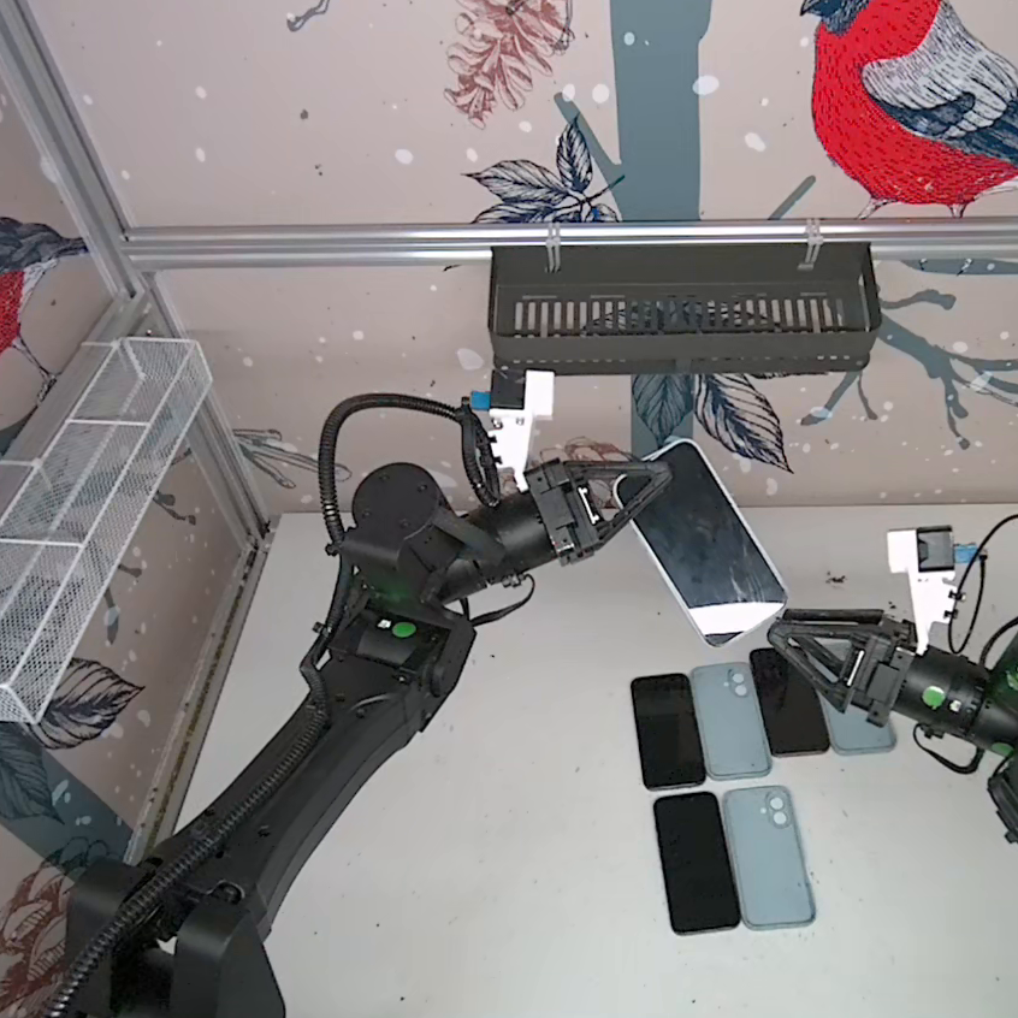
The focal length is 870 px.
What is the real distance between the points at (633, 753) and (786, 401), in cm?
51.4
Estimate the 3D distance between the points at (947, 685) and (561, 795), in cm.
48.4
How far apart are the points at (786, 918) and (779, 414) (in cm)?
65.0
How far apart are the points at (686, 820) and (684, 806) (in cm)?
1.7
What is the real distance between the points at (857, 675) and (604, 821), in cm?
41.8
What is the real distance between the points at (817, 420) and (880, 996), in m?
0.716
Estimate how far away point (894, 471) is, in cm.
125.0
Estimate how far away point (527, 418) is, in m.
0.635
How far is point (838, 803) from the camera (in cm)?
96.8
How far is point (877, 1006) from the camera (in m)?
0.837
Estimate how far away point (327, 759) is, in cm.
51.1
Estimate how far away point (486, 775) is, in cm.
101.6
